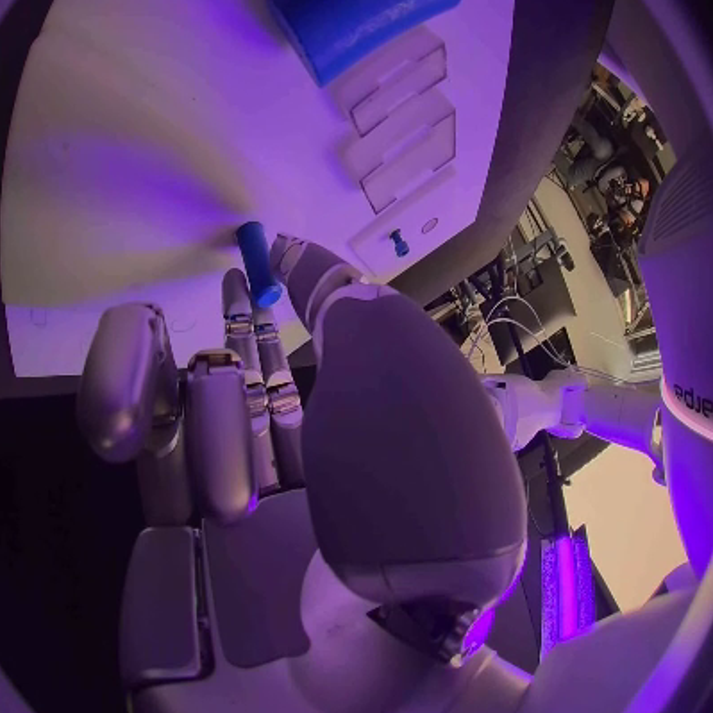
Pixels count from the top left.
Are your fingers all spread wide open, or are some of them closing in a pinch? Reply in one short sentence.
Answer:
Some of my fingers are closed in a pinch with the thumb.
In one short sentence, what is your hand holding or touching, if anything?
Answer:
My fingertips are holding a small blue cylinder.
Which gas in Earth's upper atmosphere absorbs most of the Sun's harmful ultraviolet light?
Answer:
Ozone
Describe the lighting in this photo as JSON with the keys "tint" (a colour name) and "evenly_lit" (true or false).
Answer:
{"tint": "purple", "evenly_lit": false}
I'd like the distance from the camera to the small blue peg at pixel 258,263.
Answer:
about 11.4 cm
